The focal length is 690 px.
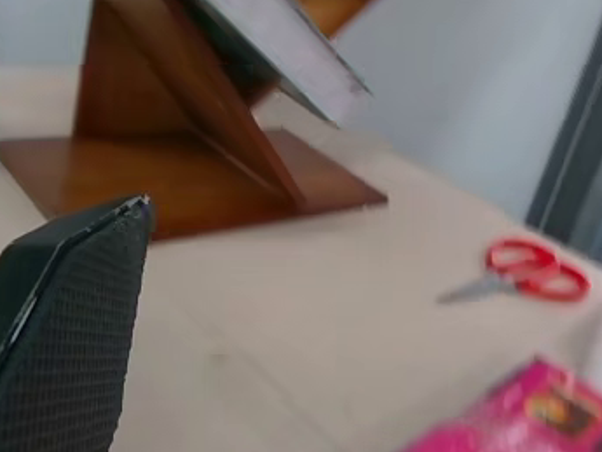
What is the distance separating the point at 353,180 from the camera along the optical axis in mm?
633

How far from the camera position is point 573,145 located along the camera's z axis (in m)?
0.763

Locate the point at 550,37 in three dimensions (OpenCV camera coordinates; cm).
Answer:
(29.0, -21.7, 76.3)

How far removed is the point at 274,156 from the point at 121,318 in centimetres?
40.9

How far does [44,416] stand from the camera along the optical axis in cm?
7.0

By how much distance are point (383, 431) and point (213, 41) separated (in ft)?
0.827

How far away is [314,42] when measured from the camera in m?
0.379

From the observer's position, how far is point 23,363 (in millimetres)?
67

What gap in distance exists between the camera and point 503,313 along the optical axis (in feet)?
1.650

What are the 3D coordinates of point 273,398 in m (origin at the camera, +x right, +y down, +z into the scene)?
(-0.014, 0.087, 0.359)

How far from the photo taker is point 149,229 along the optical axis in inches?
4.21

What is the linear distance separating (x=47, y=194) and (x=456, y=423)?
303 mm

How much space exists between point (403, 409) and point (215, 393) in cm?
10.0

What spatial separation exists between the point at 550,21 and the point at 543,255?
12.70 inches

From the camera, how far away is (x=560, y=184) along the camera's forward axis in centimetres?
77.3

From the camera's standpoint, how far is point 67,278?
7.6 cm

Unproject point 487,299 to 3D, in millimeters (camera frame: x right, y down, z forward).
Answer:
(141, 55, 518)

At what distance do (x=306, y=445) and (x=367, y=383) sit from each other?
2.49 inches
